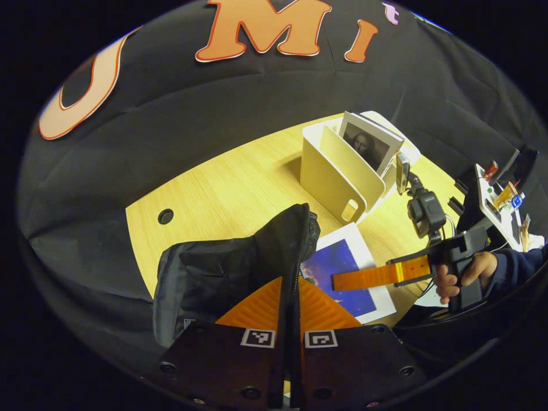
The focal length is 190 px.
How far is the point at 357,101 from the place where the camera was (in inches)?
29.80

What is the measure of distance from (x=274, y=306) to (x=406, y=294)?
47.4 centimetres

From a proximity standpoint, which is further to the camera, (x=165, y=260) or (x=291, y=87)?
(x=291, y=87)

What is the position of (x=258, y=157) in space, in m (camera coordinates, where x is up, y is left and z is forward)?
(0.193, 0.058, 0.632)

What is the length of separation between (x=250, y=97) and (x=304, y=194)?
385 mm

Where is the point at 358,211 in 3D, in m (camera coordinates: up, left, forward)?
(-0.015, -0.194, 0.390)

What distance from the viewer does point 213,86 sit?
36.8 cm

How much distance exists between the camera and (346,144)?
414 mm

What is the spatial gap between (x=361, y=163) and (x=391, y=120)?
1.050 meters

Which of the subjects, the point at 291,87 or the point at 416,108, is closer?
the point at 291,87

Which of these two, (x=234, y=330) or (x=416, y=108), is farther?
(x=416, y=108)

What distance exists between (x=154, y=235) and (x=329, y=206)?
0.523 metres

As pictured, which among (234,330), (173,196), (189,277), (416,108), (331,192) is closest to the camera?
(234,330)

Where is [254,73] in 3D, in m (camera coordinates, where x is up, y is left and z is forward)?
(0.425, 0.066, 0.388)

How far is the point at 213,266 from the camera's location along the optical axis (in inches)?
14.29

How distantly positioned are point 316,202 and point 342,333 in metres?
0.474

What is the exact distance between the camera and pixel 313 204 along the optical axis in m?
0.517

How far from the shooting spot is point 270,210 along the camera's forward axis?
0.506 m

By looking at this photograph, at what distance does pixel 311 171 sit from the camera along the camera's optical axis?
465 mm

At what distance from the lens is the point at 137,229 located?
475mm

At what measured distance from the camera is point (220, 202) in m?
0.525

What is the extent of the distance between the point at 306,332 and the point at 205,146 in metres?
0.621

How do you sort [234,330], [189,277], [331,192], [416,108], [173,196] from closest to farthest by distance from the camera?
[234,330] → [189,277] → [331,192] → [173,196] → [416,108]
